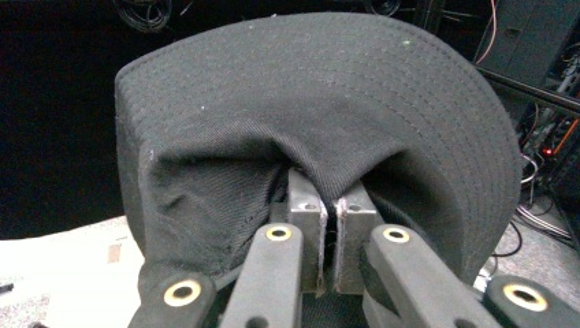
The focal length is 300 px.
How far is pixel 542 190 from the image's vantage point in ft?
5.10

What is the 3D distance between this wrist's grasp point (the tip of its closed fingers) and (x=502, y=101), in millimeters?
1300

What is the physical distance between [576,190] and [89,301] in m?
1.99

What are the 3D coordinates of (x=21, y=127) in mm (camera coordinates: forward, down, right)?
(908, -111, -825)

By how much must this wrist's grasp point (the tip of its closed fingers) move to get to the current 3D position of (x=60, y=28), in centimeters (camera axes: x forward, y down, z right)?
(69.9, -38.0, -63.7)

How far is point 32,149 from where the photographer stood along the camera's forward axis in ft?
3.12

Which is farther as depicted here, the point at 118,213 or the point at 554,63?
the point at 118,213

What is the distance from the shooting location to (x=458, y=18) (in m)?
1.17

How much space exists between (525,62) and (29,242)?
6.476 ft

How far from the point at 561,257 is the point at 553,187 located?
0.38 m

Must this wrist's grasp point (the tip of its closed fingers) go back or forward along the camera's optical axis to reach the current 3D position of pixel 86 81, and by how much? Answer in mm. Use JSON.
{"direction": "forward", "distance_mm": 794}

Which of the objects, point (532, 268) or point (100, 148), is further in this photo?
point (532, 268)

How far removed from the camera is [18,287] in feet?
3.43

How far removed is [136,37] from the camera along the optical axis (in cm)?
89.2

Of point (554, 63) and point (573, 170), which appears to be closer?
point (554, 63)

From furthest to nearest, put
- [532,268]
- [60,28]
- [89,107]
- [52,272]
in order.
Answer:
[532,268] → [52,272] → [89,107] → [60,28]

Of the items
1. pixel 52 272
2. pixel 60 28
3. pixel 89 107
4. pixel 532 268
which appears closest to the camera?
pixel 60 28

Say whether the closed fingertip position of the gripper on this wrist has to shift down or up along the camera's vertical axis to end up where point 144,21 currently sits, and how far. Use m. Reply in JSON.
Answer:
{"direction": "up", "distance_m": 0.423}

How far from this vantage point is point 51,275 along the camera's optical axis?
1.08 metres

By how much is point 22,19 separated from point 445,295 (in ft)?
3.60

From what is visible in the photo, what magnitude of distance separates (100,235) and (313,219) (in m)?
1.37

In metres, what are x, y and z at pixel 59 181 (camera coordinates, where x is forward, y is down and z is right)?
(1.044, 0.062, -0.814)

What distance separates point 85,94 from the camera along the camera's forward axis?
926mm

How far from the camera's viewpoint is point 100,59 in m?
0.89

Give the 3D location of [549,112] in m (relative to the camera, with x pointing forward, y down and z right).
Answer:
(1.339, -0.232, 1.178)

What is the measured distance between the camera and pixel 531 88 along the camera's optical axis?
0.98m

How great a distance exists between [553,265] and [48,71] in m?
2.04
